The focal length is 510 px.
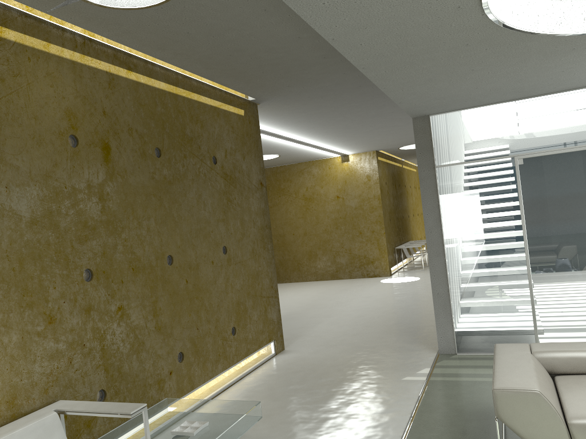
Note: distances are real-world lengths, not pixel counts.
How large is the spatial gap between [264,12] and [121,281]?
239cm

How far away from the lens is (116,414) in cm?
302

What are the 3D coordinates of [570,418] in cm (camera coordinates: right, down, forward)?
(155, 111, 284)

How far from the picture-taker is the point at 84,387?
3.61m

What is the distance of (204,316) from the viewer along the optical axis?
16.7ft

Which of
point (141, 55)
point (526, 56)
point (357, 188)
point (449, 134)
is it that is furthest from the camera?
point (357, 188)

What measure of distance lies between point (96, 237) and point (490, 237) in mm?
3988

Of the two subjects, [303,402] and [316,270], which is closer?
[303,402]

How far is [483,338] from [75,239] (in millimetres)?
4293

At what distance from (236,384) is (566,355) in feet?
10.8

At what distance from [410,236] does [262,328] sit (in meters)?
11.1

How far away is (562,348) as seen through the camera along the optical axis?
3537 millimetres

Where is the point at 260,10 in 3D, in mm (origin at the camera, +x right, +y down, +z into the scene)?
(-246, -1592, 3862)

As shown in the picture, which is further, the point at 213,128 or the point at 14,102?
the point at 213,128

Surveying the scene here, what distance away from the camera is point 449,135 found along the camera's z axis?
5.63m

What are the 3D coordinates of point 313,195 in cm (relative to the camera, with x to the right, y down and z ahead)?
(55, -66, 1386)

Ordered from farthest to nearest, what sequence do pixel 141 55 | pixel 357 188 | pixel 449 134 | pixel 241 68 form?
pixel 357 188
pixel 449 134
pixel 241 68
pixel 141 55

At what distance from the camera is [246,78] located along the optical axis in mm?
5559

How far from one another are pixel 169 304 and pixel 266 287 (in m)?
2.01

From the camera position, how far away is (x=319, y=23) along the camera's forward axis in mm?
2690

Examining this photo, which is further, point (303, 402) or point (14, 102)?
point (303, 402)

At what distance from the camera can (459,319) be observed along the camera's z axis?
18.6 ft

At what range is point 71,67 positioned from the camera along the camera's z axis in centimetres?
381
